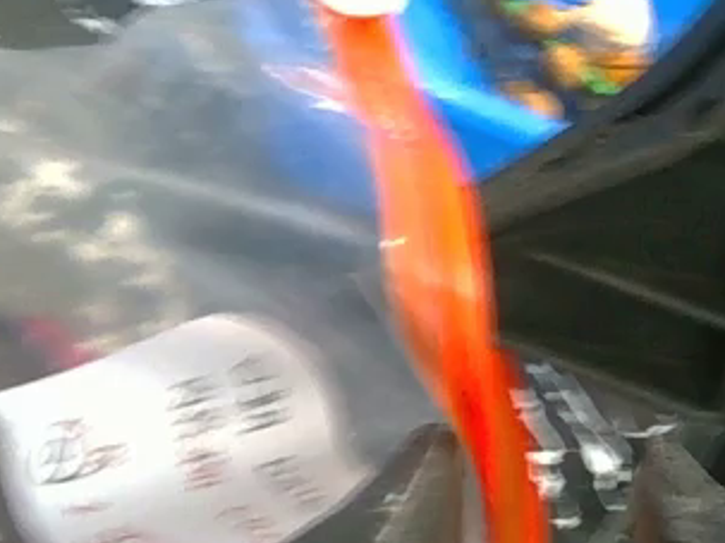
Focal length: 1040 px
In three-dimensional space, how far apart are the spot at (585, 304) and the spot at (635, 426)? Give it in cm. Answer in JSON. -> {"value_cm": 36.1}
What's the camera's distance to the spot at (594, 51)? Give it in cm. Answer in JSON. -> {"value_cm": 60.4}
How far off is the spot at (61, 20) from whoever took this picture? Give it in cm. Answer in JSON. -> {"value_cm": 43.9}
Give me the depth of the spot at (644, 247). Give it in cm. Answer in JSON. -> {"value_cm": 19.4}
